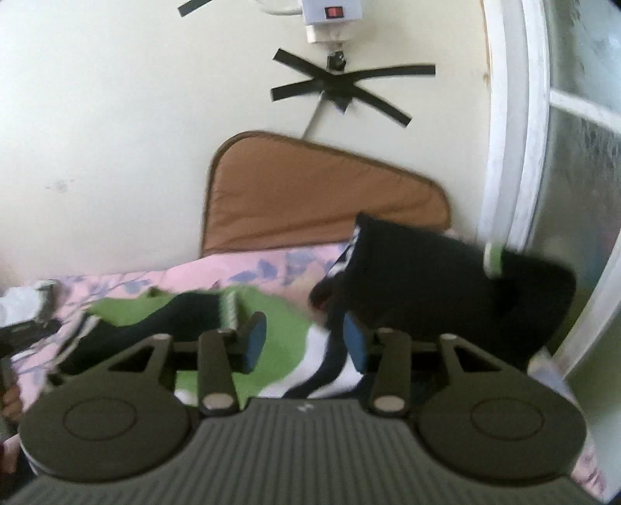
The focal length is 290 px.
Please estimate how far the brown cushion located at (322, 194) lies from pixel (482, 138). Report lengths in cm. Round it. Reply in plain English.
Straight line: 26cm.

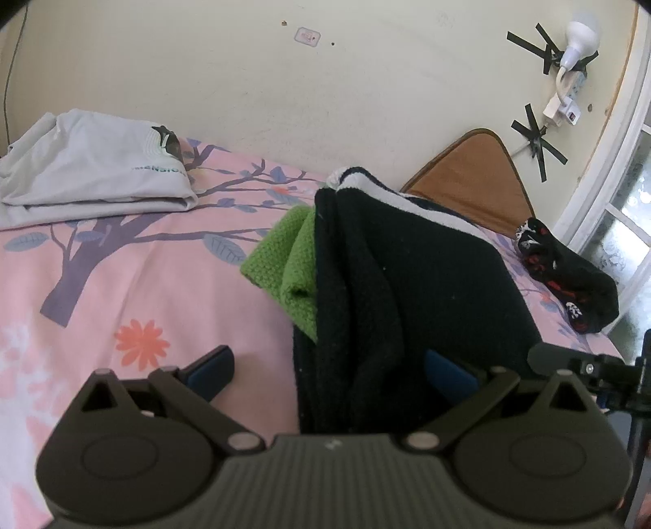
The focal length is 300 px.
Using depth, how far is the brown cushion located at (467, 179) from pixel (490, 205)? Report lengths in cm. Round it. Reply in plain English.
That's roughly 9cm.

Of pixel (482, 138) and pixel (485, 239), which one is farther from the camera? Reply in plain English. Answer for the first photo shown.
That would be pixel (485, 239).

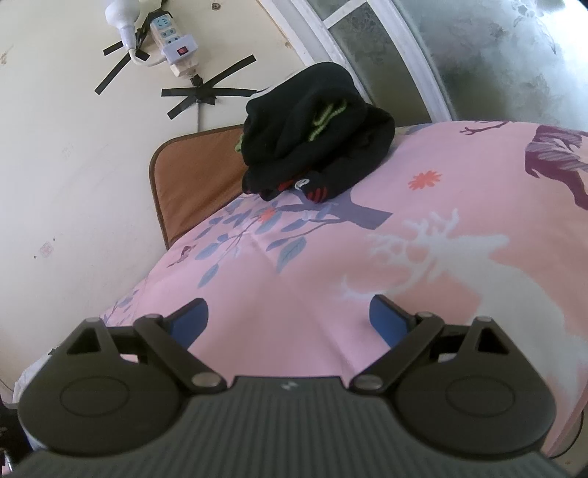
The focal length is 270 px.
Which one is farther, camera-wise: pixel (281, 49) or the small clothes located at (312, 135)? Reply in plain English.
Pixel (281, 49) is further.

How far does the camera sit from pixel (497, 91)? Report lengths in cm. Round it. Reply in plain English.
The camera is 26cm from pixel (497, 91).

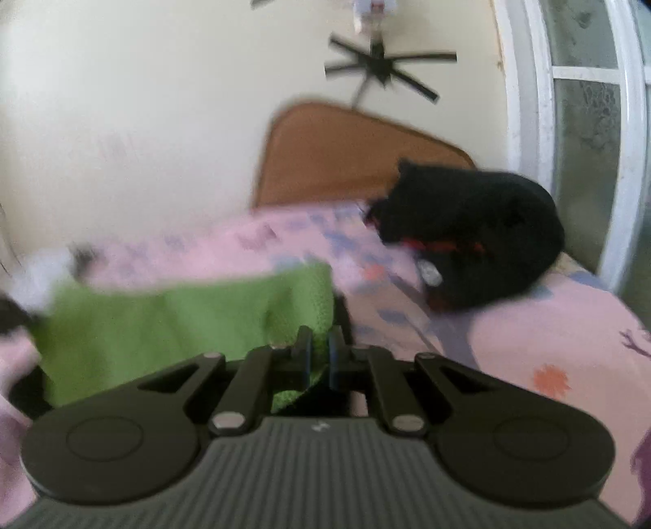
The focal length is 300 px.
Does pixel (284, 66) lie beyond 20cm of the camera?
yes

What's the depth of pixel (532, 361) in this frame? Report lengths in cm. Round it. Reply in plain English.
Roughly 17cm from the viewpoint.

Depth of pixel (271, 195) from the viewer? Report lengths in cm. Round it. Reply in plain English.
53cm from the camera.

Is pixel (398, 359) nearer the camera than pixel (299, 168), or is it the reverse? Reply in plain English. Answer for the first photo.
Pixel (398, 359) is closer.

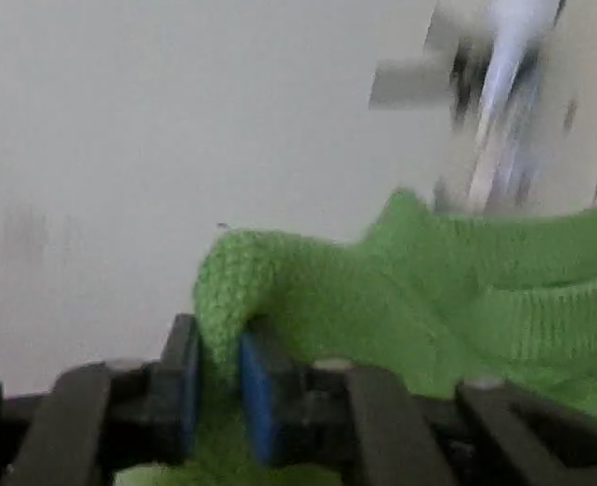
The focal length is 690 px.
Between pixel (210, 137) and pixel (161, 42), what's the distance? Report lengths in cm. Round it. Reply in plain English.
About 10cm, straight-line.

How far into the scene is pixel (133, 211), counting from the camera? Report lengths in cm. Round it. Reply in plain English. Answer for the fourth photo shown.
Approximately 54cm.

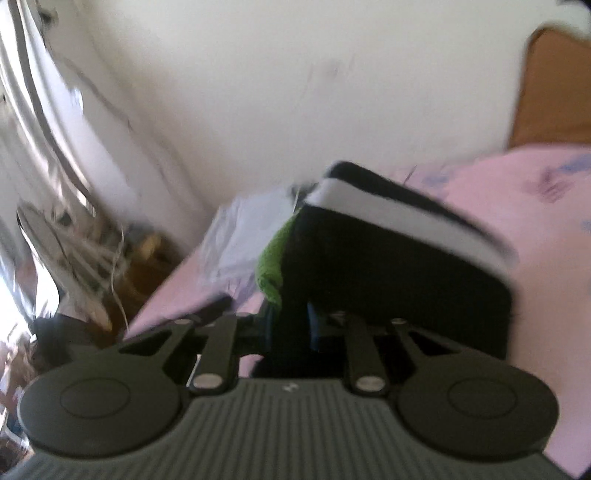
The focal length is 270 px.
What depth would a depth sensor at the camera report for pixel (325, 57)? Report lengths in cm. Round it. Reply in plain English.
About 36cm.

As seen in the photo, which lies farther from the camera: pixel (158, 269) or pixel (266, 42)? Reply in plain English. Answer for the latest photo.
I think pixel (158, 269).

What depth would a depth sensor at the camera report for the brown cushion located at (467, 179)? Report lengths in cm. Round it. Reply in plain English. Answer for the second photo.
Estimated at 51cm.

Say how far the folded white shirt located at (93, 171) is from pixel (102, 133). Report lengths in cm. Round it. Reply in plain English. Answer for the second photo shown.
Around 8cm, point to point.

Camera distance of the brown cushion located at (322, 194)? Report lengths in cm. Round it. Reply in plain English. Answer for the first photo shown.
39cm, roughly.

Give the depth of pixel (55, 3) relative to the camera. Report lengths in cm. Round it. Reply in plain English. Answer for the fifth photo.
Roughly 49cm from the viewpoint.

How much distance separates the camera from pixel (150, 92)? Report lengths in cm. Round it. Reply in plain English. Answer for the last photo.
The camera is 55cm from pixel (150, 92).

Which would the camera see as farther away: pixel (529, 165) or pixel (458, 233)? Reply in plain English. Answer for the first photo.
Pixel (458, 233), I'd say.

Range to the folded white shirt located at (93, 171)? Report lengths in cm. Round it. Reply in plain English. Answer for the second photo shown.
I'd estimate 20cm.

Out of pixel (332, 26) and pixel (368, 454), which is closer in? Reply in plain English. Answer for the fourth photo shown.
That's pixel (368, 454).

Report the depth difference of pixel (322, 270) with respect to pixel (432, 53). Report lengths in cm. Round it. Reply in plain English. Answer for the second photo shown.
Close to -22cm.

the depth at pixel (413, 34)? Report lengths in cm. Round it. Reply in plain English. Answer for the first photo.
Maybe 27cm.

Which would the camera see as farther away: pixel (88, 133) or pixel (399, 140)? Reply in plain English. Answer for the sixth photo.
That would be pixel (88, 133).

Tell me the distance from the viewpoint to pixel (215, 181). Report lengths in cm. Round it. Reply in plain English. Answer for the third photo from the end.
It's 52cm away.

